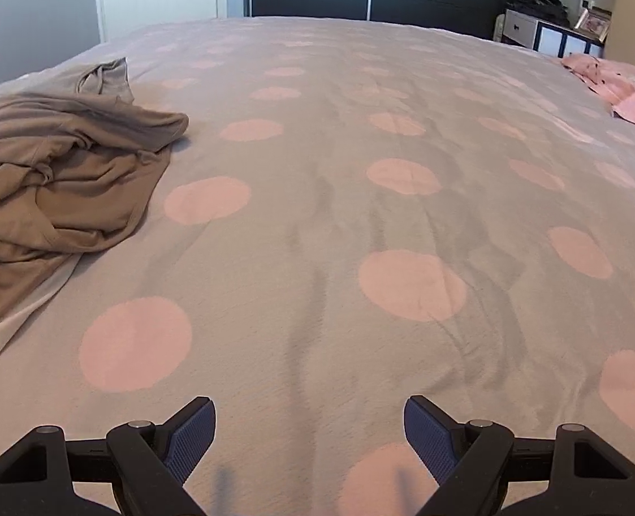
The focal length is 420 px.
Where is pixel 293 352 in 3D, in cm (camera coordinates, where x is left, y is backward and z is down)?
(1.3, -22.4, 5.1)

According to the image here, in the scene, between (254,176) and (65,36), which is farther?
(65,36)

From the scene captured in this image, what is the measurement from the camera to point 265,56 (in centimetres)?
79.8

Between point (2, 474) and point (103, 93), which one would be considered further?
point (103, 93)

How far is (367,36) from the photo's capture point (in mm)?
1081

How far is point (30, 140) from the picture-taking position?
0.909 ft

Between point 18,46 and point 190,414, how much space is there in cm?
225.5

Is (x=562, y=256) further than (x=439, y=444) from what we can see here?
Yes

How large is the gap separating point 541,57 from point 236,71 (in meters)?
1.19

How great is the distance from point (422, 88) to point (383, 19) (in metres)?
1.85

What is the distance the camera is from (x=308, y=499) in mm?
161

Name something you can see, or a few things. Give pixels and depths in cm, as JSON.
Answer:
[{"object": "bed", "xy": [338, 209], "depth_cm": 33.5}]

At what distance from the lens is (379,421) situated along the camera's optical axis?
193mm

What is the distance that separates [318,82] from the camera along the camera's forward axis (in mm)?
633

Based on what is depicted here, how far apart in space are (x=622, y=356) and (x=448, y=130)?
14.30 inches

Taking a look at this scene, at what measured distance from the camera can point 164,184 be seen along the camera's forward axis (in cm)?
35.7

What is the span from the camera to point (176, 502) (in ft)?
0.20

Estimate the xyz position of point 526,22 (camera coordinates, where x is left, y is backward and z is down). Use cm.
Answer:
(-93.5, -153.5, -109.6)
